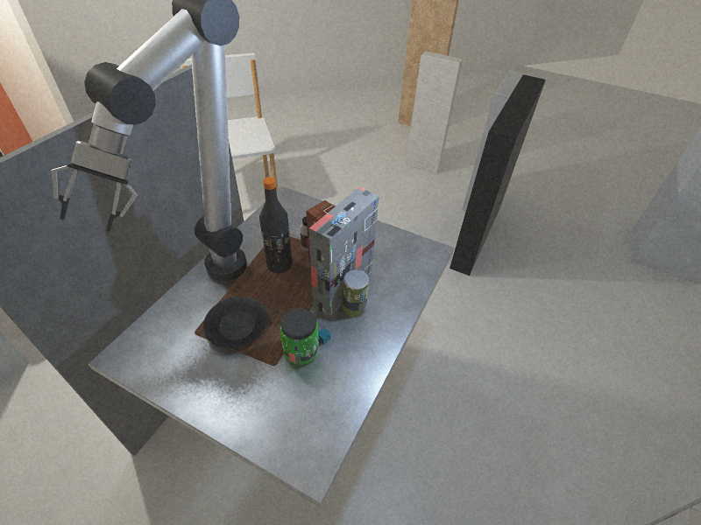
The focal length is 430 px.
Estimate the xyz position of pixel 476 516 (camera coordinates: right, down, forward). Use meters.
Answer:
(0.474, 0.960, 1.629)

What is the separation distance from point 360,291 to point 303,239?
303 mm

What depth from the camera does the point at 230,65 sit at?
249.7 cm

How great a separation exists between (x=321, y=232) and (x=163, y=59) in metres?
0.46

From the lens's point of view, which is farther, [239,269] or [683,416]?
[683,416]

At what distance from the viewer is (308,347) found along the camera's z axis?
1014mm

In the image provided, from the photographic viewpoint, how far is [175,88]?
1.27 m

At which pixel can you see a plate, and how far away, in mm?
[236,322], 1138 mm

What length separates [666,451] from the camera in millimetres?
1822

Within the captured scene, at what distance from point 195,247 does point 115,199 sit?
745 mm

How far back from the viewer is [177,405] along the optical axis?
0.98m

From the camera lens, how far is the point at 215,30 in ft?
2.74

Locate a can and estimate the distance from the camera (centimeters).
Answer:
[355,292], 109.4 centimeters

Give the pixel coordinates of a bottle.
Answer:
(275, 230)

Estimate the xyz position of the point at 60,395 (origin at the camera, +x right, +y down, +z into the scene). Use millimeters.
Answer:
(-1280, 591, 1910)

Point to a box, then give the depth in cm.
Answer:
[342, 247], 103.1 cm

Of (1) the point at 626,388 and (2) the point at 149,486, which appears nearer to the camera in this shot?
(2) the point at 149,486

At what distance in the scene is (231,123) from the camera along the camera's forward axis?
8.874 ft

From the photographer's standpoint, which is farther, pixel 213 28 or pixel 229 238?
pixel 229 238

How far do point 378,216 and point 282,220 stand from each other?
174.2 cm

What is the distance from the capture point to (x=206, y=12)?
0.80 m
